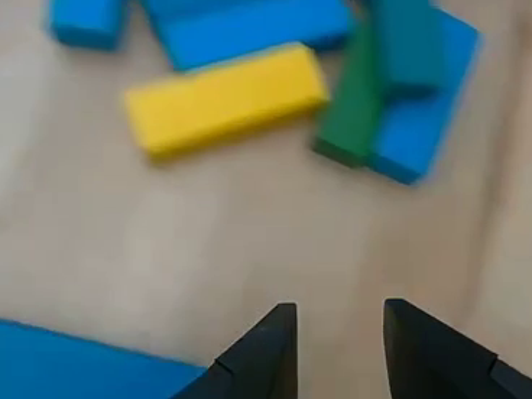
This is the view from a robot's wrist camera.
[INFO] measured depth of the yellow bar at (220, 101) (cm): 18
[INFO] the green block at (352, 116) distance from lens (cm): 19
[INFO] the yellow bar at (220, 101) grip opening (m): 0.03
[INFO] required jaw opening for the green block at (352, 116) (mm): 19
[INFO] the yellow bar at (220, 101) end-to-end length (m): 0.08
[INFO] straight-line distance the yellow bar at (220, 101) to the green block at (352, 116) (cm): 5
